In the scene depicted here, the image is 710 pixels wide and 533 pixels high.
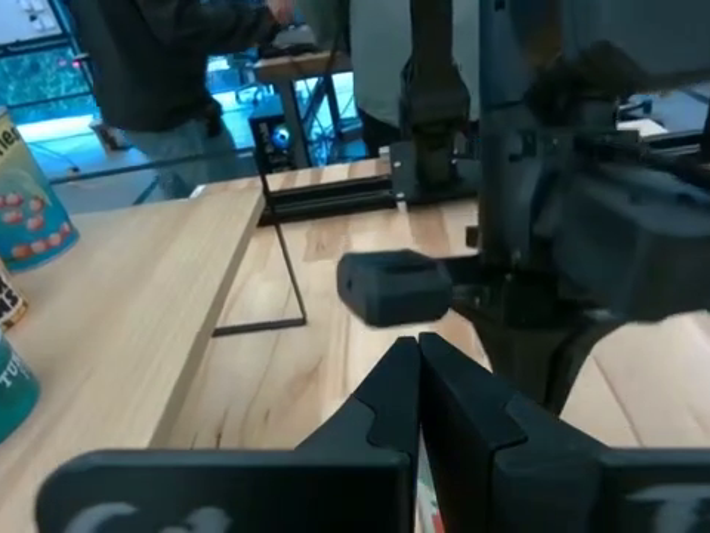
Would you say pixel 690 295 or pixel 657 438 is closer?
pixel 690 295

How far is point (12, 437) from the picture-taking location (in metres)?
0.208

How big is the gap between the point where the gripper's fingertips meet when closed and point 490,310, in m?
0.091

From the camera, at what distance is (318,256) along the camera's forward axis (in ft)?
1.888

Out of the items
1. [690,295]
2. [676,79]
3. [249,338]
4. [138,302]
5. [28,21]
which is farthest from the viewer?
[28,21]

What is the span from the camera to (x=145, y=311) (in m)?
0.272

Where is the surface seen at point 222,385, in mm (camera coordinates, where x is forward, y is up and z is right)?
(422, -105, -116)

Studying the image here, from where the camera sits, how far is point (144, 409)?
20.9 centimetres

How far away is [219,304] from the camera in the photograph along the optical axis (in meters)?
0.278

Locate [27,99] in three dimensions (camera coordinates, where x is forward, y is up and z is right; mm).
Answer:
(3655, 1251, -2462)

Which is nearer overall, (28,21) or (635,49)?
(635,49)

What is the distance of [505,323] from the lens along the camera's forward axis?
0.192m

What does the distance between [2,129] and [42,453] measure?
22.5 centimetres

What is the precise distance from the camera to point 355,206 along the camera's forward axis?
2.139 ft

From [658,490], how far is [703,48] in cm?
12.1

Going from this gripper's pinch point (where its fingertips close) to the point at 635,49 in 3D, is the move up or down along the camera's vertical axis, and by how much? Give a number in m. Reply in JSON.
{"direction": "up", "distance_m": 0.075}

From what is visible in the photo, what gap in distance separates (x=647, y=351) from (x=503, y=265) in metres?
0.258

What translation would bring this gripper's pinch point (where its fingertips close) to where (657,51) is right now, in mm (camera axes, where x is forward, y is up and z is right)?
(7, 74, 62)

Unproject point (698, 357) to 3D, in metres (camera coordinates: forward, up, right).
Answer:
(0.357, -0.070, 0.265)

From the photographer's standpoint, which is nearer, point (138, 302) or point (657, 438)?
point (138, 302)

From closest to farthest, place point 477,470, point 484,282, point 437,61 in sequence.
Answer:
point 477,470
point 484,282
point 437,61

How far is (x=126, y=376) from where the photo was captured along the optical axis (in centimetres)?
22.8

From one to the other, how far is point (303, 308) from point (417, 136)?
28.5 centimetres

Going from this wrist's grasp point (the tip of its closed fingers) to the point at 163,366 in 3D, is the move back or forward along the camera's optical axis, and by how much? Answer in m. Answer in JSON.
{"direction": "forward", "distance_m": 0.121}

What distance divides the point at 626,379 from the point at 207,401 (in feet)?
1.101

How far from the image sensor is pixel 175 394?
21.7 centimetres

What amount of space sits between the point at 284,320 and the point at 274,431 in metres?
0.133
